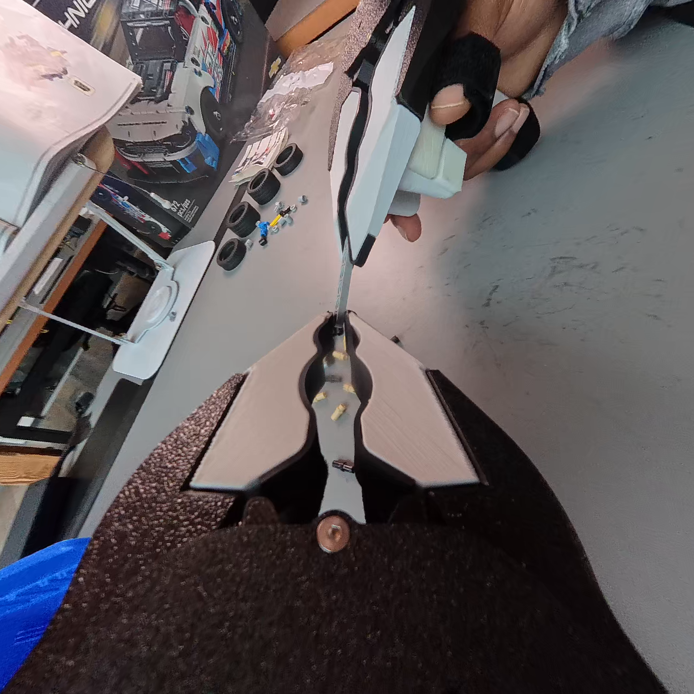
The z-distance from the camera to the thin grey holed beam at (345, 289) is 144mm.
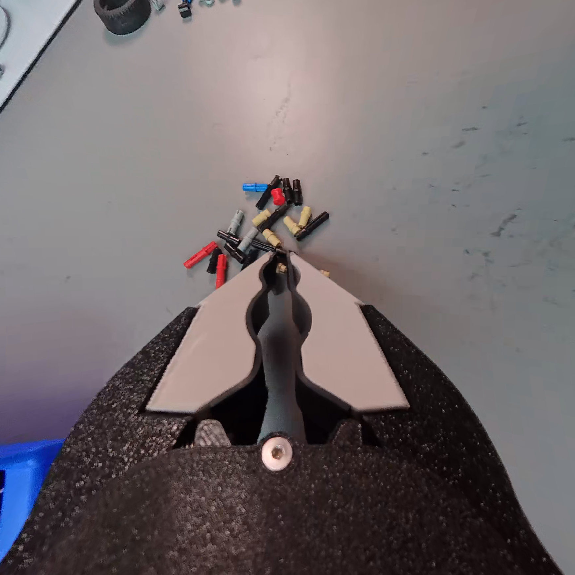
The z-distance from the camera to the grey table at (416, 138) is 159mm.
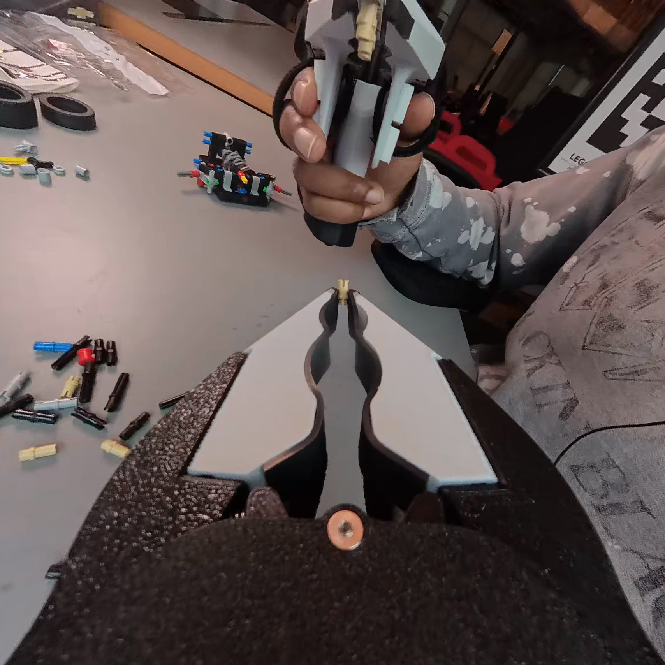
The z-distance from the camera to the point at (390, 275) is 379mm.
